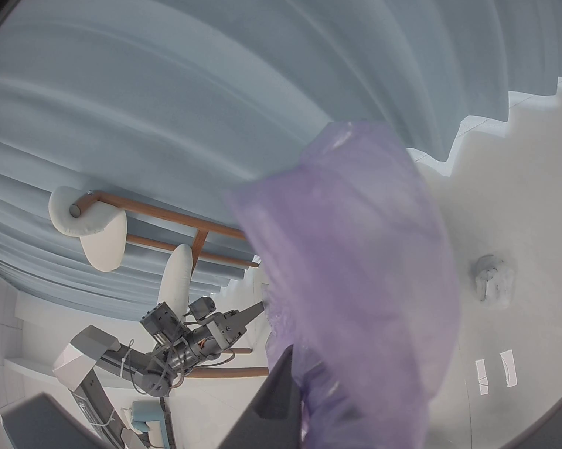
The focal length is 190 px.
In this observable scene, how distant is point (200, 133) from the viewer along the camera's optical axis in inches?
13.39

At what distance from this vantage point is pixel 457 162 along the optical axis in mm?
357

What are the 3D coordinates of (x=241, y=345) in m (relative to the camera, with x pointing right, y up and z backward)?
(-0.213, -0.595, -0.850)

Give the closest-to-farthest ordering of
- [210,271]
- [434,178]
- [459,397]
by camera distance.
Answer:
[459,397] < [434,178] < [210,271]

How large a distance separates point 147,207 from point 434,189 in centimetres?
71.1

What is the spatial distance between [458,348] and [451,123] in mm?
495

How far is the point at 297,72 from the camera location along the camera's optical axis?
0.850 ft

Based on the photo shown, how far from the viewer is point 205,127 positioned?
341mm

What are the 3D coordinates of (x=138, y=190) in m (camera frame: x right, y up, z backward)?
(-0.351, 0.088, -0.421)

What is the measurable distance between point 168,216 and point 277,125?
1.084 ft

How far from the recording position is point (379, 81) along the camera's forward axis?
303 millimetres

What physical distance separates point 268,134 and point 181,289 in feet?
1.291

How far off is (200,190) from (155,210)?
0.125 m

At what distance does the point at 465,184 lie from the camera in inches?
13.09

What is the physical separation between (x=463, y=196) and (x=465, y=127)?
20.7 cm

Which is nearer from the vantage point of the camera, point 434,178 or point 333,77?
point 333,77

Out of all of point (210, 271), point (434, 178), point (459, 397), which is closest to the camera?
point (459, 397)

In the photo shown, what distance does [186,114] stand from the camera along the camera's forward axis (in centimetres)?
31.8

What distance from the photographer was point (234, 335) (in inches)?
10.29

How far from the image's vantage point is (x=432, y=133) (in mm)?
338

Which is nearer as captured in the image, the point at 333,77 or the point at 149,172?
the point at 333,77

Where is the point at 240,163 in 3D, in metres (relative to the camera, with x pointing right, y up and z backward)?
(-0.084, 0.126, -0.393)

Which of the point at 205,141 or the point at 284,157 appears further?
the point at 284,157
